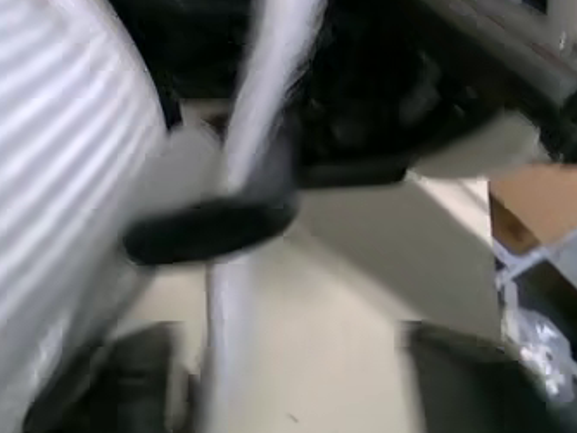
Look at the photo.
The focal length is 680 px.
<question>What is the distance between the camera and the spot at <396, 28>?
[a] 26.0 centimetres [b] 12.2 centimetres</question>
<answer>b</answer>
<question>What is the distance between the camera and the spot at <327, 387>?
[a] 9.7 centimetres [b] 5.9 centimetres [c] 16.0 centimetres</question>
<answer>c</answer>
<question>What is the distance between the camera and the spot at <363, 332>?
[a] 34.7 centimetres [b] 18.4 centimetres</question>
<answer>b</answer>
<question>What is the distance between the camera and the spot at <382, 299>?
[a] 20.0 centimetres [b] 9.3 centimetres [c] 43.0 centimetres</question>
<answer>a</answer>
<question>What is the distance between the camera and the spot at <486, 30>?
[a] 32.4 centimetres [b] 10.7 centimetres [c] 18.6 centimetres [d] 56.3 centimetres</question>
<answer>b</answer>
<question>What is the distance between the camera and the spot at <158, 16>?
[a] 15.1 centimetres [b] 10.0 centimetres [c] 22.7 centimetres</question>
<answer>b</answer>
